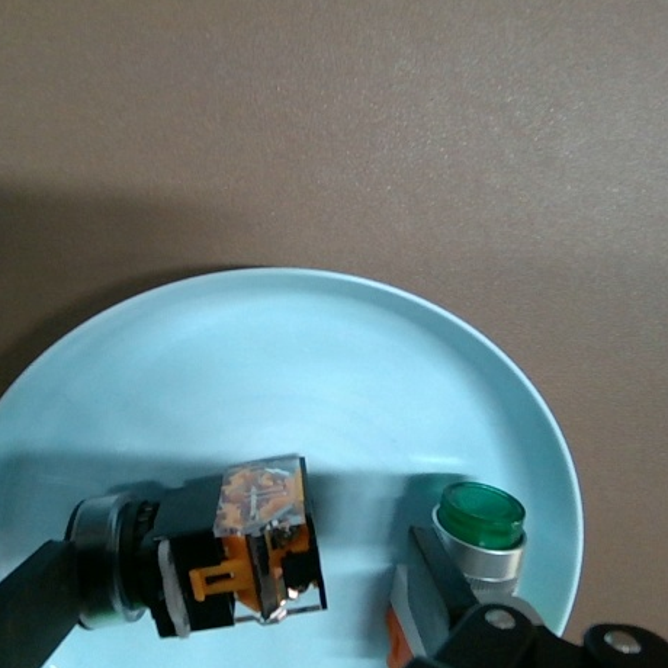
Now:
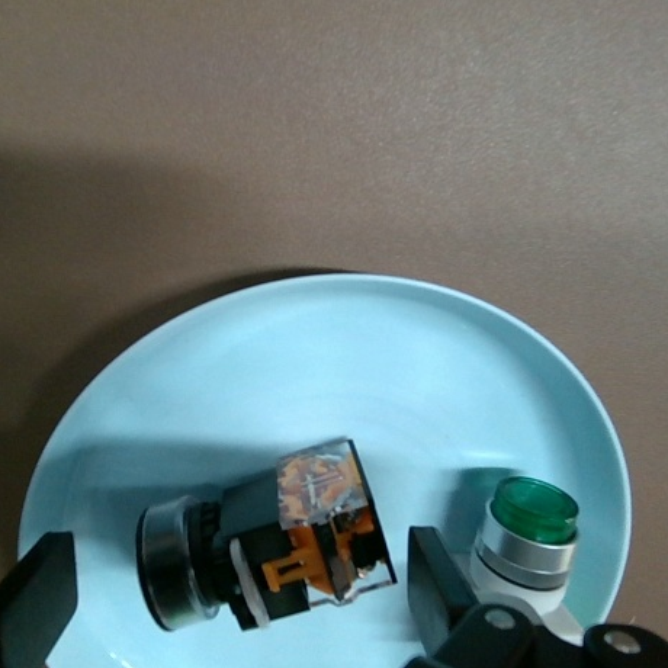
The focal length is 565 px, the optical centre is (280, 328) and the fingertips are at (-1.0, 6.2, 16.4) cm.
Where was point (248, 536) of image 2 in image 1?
[179, 539]
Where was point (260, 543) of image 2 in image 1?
[190, 548]
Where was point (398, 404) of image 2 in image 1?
[345, 408]
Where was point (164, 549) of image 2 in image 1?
[93, 544]
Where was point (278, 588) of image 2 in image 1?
[203, 598]
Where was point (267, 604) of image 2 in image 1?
[190, 614]
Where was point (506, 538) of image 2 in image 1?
[451, 544]
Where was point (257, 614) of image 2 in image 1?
[178, 623]
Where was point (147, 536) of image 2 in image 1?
[78, 529]
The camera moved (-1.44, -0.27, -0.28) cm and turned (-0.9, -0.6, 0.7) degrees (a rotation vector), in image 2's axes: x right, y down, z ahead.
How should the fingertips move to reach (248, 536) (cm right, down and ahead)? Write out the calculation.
Match in image 1: (179, 539)
Lens distortion: small
Without the rotation = (179, 539) rotated by (0.9, 0.6, -0.7) degrees = (188, 530)
Shift in x = 188 - 248 = -60 px
Pixels from centre = 188 - 280 = -92 px
Depth = (focal length × move right - pixels from centre × move ahead) / shift = (565 × (-1.44) - (-92) × (-0.28)) / (-60) = (-813.6 - 25.76) / (-60) = -839.36 / (-60) = 14.0 cm
Right of the camera = (x - centre x) × depth / focal length = (248 - 280) × 14.0 / 565 = -0.8 cm
Down from the camera = (y - centre y) × depth / focal length = (536 - 328) × 14.0 / 565 = 5.2 cm
Offset = (right, down, depth) - fingertips = (-0.8, 5.2, 14.0) - (-1.0, 6.2, 16.4) = (0.2, -1.0, -2.4) cm
If I closed now, would that point be between the fingertips? maybe
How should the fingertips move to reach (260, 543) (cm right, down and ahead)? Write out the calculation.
Match in image 1: (190, 548)
Lens distortion: small
Without the rotation = (190, 548) rotated by (0.9, 0.6, -0.7) degrees = (199, 539)
Shift in x = 199 - 260 = -61 px
Pixels from centre = 199 - 280 = -81 px
Depth = (focal length × move right - pixels from centre × move ahead) / shift = (565 × (-1.44) - (-81) × (-0.28)) / (-61) = (-813.6 - 22.68) / (-61) = -836.28 / (-61) = 13.7 cm
Right of the camera = (x - centre x) × depth / focal length = (260 - 280) × 13.7 / 565 = -0.5 cm
Down from the camera = (y - centre y) × depth / focal length = (543 - 328) × 13.7 / 565 = 5.2 cm
Offset = (right, down, depth) - fingertips = (-0.5, 5.2, 13.7) - (-1.0, 6.2, 16.4) = (0.5, -1.0, -2.7) cm
If I closed now, would that point be between the fingertips? maybe
